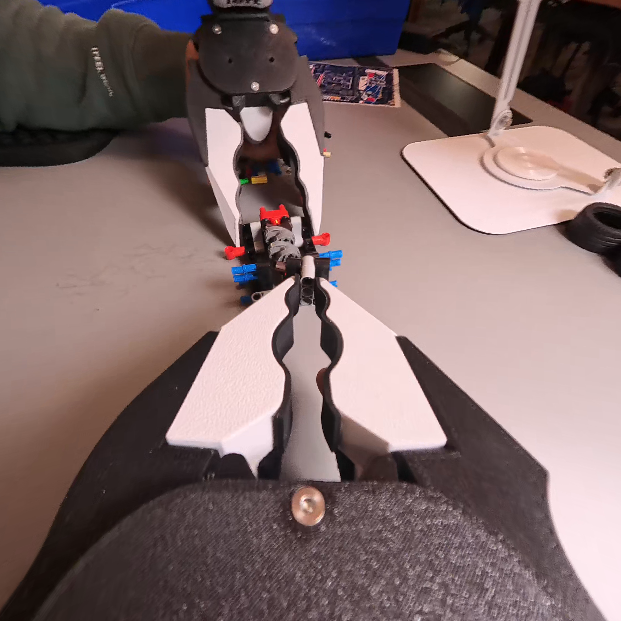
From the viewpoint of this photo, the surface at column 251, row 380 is 7.8 centimetres away.
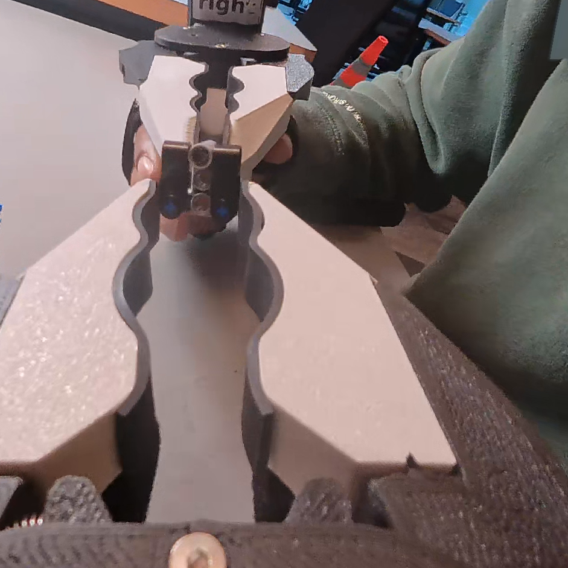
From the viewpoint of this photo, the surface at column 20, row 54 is 42.3 centimetres away.
